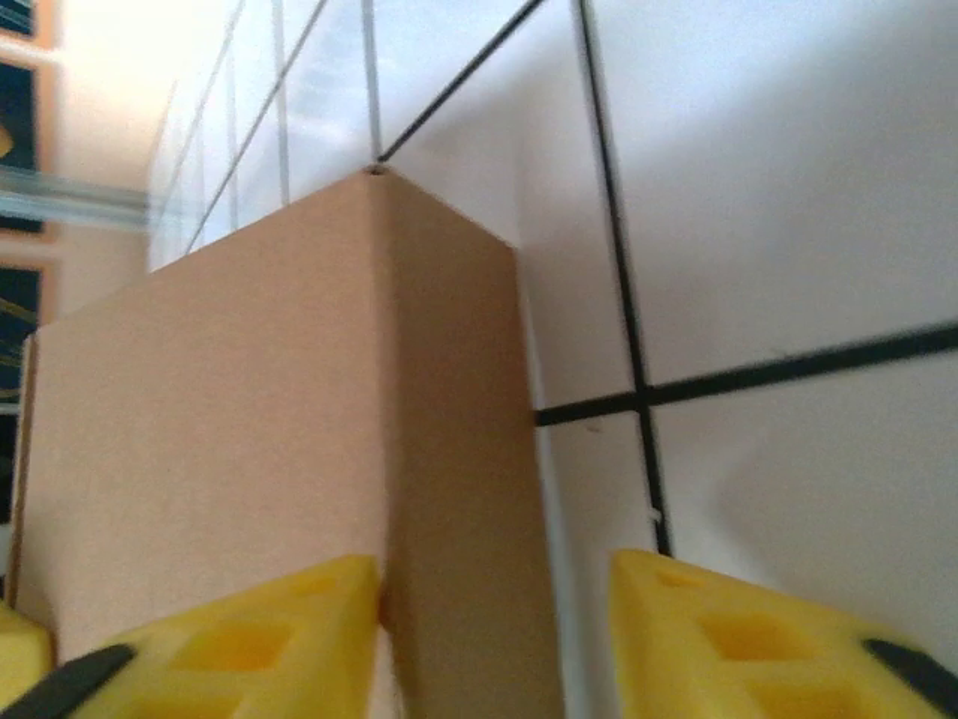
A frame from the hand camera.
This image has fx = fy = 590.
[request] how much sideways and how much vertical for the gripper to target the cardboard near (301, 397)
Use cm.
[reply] 3.6 to the left, 1.7 up
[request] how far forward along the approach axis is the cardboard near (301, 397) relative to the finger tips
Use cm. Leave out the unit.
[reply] 2.9
